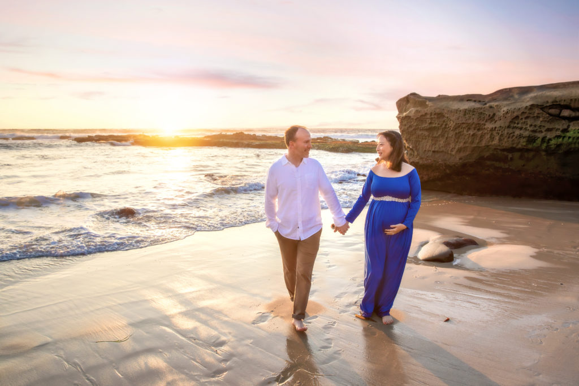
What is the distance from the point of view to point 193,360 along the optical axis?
120 inches

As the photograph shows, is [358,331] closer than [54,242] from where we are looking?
Yes

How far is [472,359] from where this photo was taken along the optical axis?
2992 mm

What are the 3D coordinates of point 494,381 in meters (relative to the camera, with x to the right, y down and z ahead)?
(1.52, 1.40, 2.70)

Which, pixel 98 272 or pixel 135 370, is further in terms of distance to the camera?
pixel 98 272

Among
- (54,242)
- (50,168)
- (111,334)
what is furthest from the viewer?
(50,168)

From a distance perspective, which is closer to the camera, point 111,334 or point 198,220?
point 111,334

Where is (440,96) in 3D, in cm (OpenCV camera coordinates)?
(439, -281, 1060)

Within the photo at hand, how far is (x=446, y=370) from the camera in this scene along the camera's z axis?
287 cm

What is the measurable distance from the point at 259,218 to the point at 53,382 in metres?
5.74

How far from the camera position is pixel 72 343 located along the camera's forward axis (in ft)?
10.9

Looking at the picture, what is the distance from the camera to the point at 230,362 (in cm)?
302

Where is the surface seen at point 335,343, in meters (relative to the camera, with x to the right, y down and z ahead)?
(0.42, 1.37, 3.30)

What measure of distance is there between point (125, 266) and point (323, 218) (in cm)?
450

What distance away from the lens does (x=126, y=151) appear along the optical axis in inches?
966

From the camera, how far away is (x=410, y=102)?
1112cm

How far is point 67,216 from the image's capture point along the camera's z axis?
817 cm

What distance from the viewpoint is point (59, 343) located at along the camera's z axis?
10.9 ft

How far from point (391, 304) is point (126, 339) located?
102 inches

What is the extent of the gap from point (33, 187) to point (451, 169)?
12352mm

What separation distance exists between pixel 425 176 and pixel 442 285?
7084mm

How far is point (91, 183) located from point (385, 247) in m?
11.1

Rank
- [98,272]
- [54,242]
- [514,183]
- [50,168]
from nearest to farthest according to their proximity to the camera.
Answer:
1. [98,272]
2. [54,242]
3. [514,183]
4. [50,168]
